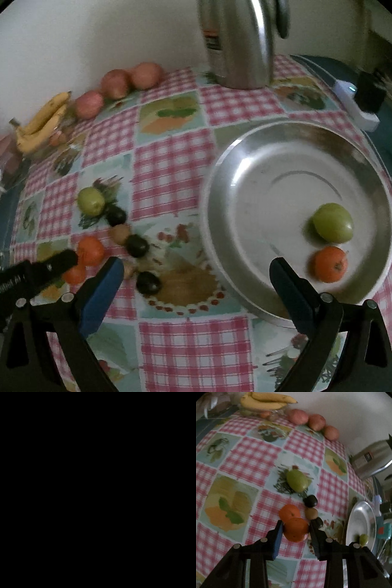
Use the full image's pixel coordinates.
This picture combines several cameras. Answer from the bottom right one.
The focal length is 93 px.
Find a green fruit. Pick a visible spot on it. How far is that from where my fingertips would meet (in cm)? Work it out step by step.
Where the fingertips would meet: at (295, 522), depth ≈ 13.1 cm
Green fruit: at (297, 481), depth ≈ 17.8 cm
Ahead = object depth − fingertip depth = 17.8 − 13.1 = 4.7 cm
Right of the fingertips ≈ 0.4 cm
Down from the fingertips ≈ -6.8 cm
Total distance = √(ahead² + right² + down²) = √(4.7² + 0.4² + (-6.8)²) = 8.3 cm
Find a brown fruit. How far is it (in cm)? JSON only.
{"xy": [311, 513], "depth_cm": 18.5}
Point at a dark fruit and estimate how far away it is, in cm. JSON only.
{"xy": [310, 500], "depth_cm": 19.2}
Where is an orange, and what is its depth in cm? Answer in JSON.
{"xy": [296, 531], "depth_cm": 10.6}
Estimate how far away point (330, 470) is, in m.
0.264
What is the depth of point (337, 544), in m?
0.067
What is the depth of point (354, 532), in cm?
24.8
